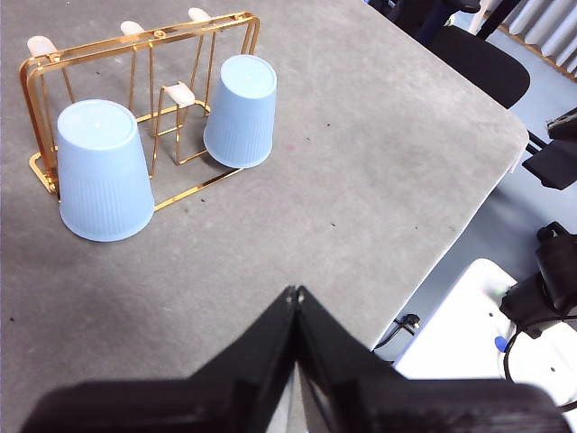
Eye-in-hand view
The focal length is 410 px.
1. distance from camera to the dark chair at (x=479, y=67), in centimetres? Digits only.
180.6
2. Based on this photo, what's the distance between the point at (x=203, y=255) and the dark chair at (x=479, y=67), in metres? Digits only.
1.776
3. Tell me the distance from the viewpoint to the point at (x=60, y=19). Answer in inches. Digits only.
23.5
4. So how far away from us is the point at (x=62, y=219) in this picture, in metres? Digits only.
0.389
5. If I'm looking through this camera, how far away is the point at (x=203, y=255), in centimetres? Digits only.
44.9
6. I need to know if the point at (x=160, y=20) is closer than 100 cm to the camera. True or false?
True.
